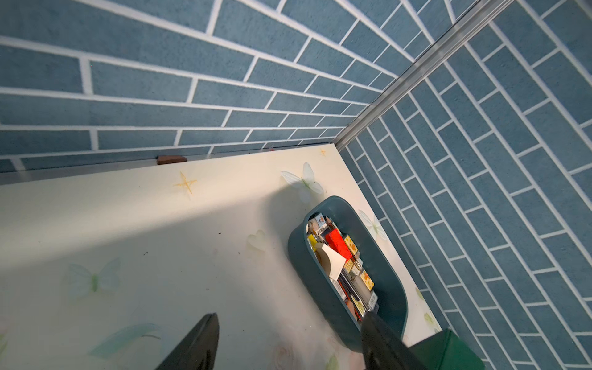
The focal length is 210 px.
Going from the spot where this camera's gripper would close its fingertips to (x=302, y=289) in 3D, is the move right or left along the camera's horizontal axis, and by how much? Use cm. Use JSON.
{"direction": "right", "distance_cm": 2.3}

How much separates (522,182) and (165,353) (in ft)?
2.15

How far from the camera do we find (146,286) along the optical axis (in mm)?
232

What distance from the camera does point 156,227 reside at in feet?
0.87

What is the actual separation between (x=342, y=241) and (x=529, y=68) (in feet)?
1.49

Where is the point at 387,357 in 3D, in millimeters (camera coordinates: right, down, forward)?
(32, 49, 68)

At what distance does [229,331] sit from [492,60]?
649mm

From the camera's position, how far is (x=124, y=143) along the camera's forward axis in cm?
25.6

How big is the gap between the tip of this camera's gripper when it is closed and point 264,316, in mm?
226

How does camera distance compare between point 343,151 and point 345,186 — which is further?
point 343,151

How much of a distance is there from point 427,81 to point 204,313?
625 millimetres

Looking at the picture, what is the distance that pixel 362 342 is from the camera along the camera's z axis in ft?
0.29

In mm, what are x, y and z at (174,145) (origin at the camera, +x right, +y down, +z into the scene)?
(-173, -74, 310)

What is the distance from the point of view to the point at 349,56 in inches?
13.08

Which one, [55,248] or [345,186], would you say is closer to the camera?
[55,248]

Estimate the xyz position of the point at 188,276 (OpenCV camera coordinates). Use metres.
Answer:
(-0.127, 0.091, 0.260)

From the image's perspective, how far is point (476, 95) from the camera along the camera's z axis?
17.18 inches

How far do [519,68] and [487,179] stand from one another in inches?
7.81

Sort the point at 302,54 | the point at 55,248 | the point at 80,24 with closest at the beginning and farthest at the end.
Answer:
the point at 80,24, the point at 55,248, the point at 302,54

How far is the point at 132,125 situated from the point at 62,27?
0.11m

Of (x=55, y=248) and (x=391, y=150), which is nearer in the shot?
(x=55, y=248)

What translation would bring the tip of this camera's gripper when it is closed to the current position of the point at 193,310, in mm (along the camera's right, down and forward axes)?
(-115, 75, 152)

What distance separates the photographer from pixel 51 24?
137 mm

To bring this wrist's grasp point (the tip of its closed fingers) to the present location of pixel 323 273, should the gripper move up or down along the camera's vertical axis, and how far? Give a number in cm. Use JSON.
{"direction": "down", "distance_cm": 5.3}

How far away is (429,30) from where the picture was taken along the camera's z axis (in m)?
0.38

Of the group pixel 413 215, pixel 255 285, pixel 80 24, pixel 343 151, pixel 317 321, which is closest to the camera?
pixel 80 24

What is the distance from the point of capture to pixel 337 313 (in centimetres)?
31.7
